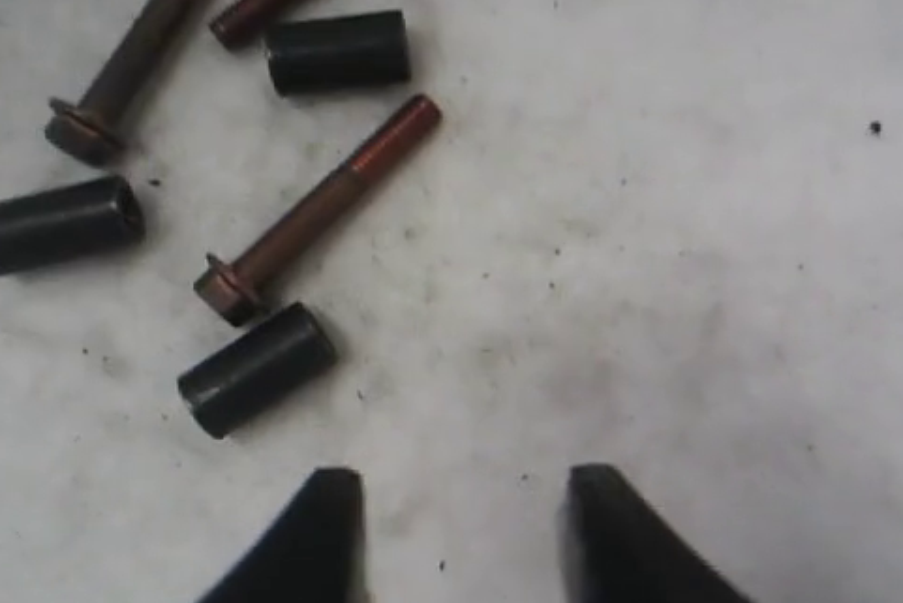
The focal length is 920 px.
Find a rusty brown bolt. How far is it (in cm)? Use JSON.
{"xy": [231, 290], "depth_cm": 21.5}
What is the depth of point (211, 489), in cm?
22.2
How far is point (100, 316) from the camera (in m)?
0.227
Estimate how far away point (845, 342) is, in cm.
23.3
